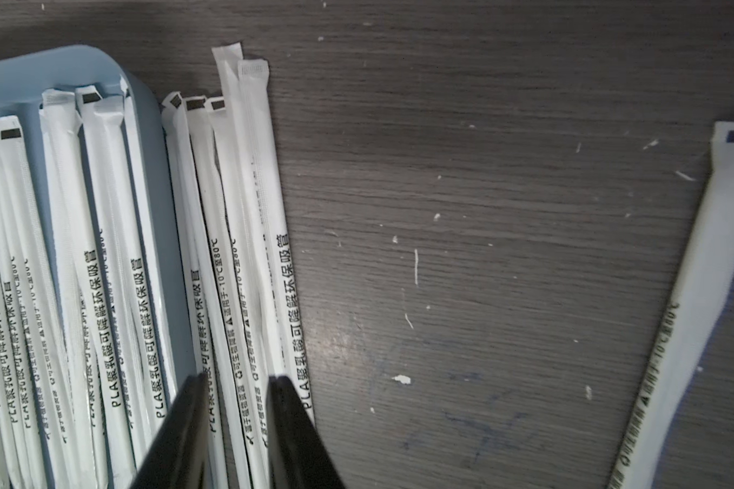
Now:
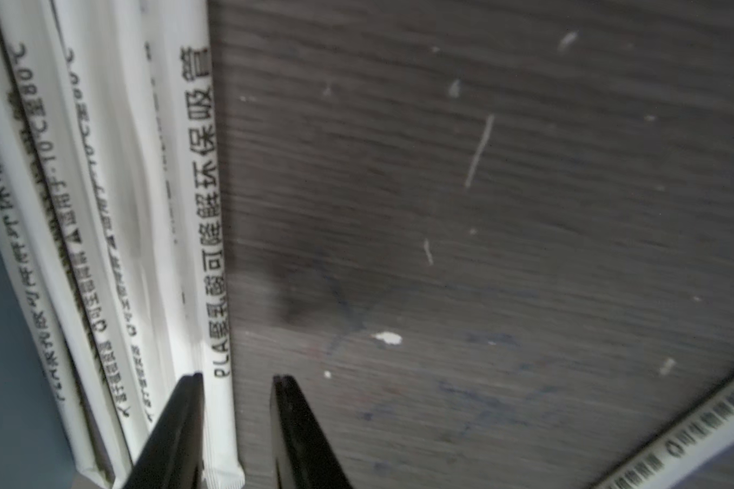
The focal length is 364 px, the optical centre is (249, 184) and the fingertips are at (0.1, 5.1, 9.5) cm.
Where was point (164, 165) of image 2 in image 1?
[271, 283]
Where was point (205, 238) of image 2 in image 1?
[291, 318]
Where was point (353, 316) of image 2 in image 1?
[377, 364]
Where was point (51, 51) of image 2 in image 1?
[224, 238]
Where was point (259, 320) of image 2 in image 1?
[326, 370]
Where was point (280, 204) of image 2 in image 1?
[327, 299]
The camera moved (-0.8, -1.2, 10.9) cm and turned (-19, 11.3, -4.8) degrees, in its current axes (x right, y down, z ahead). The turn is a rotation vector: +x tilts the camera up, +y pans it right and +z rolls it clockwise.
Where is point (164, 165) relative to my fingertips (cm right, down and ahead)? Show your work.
In image 1: (271, 283)
Lens distortion: small
Without the rotation = (271, 283) rotated by (19, -11.3, 4.8) degrees = (196, 158)
Disparity in x = 196 − 164 = 32 px
Pixels from centre = 196 − 249 = -53 px
Depth = (focal length × move right − pixels from centre × move ahead) ÷ disparity = (364 × (-0.8) − (-53) × 10.9) ÷ 32 = (-291.2 − (-577.7)) ÷ 32 = 286.5 ÷ 32 = 9.0 cm
Right of the camera = (x − centre x) × depth ÷ focal length = (164 − 249) × 9.0 ÷ 364 = -2.1 cm
Down from the camera = (y − centre y) × depth ÷ focal length = (165 − 184) × 9.0 ÷ 364 = -0.5 cm
From the fingertips = (right, down, depth) − fingertips = (-2.1, -0.5, 9.0) − (0.1, 5.1, 9.5) = (-2.2, -5.6, -0.5) cm
Is that point where the fingertips would close? no
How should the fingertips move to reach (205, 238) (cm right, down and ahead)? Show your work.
In image 1: (291, 318)
Lens distortion: small, but non-square pixels can throw off triangulation
Depth by eye ≈ 9.4 cm
Right of the camera = (x − centre x) × depth ÷ focal length = (205 − 249) × 9.4 ÷ 364 = -1.1 cm
Down from the camera = (y − centre y) × depth ÷ focal length = (238 − 184) × 9.4 ÷ 364 = 1.4 cm
From the fingertips = (right, down, depth) − fingertips = (-1.1, 1.4, 9.4) − (0.1, 5.1, 9.5) = (-1.2, -3.7, -0.1) cm
Is that point where the fingertips would close? no
